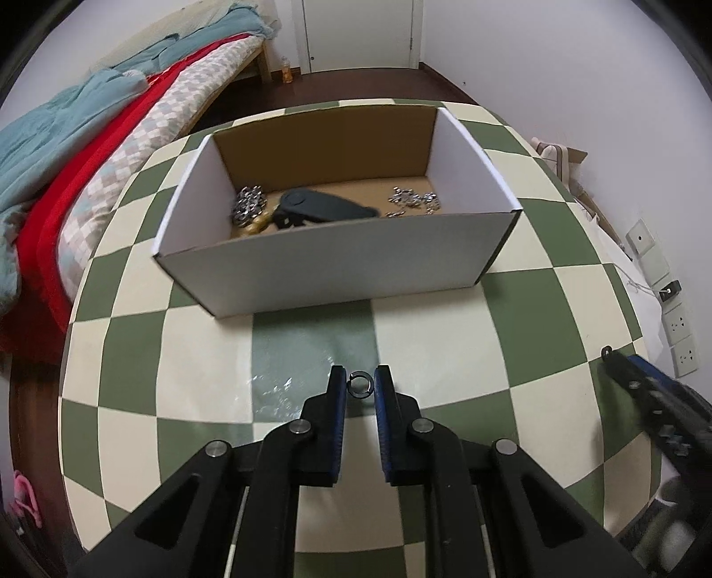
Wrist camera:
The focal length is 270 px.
Which is closest to the camera between the checkered tabletop at (445, 337) and point (378, 450)?
=> point (378, 450)
Measure the straight-line distance from the checkered tabletop at (445, 337) to point (280, 311).
=> Close to 10.0 centimetres.
Checking: how far is point (201, 427) from my camera right now?
=> Approximately 12.9 centimetres.
How far does the camera sit from point (280, 311)?
=> Maybe 16.2 centimetres.
Distance from point (201, 427) to point (367, 367)?
=> About 10.6 centimetres, straight-line.
Is point (311, 135) farther from the camera than point (367, 367)? Write 1 for yes and 0 for no.
=> 1
How far away from the viewer does point (190, 401) sit?
=> 13.6 centimetres or so.
Depth of point (429, 210) from the viewer?
=> The depth is 19.6 centimetres.
